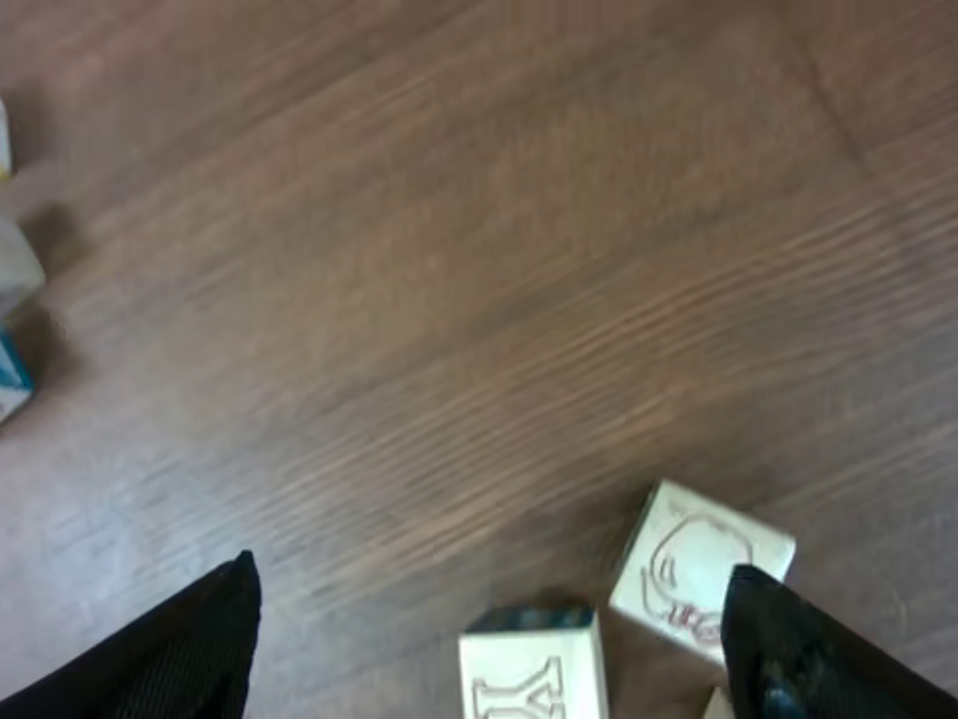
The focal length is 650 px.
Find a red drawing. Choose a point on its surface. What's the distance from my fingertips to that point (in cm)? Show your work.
Where the fingertips would meet: at (489, 595), depth ~ 9.5 cm
Red drawing: at (703, 546), depth ~ 13.7 cm
Forward = object depth - fingertip depth = 13.7 - 9.5 = 4.2 cm
Right of the fingertips ~ 4.5 cm
Down from the fingertips ~ 0.5 cm
Straight-line distance = sqrt(forward**2 + right**2 + down**2) = sqrt(4.2**2 + 4.5**2 + 0.5**2) = 6.2 cm
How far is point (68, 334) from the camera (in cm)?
21.3
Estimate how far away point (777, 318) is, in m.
0.171
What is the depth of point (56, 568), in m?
0.198
